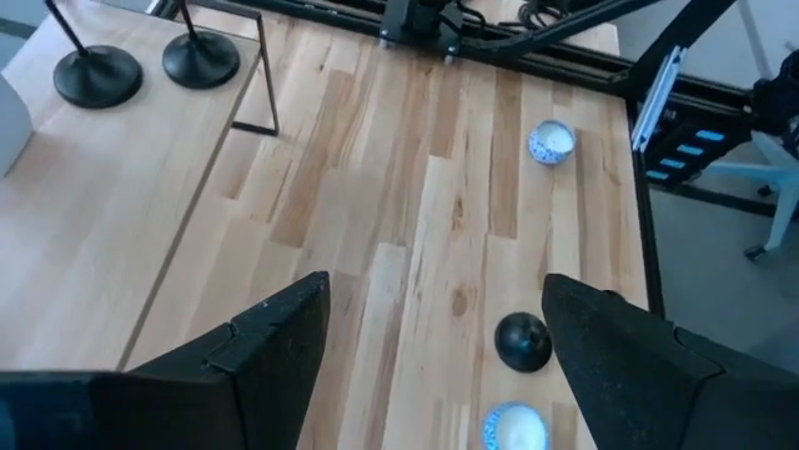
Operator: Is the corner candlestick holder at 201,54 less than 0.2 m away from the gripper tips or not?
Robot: Nope.
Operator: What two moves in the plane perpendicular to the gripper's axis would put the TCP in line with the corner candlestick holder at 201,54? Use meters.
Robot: Left: 0.199 m; up: 0.081 m.
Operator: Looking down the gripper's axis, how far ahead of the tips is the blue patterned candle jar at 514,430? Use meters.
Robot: Approx. 0.221 m.
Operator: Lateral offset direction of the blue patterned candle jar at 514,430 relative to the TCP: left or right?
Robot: Right.
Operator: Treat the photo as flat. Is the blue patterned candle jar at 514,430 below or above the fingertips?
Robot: Below.
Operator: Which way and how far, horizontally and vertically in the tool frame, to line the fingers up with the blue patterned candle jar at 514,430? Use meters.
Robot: Right: 0.105 m; down: 0.280 m.
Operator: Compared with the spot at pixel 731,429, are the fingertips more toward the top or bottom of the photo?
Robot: Top.
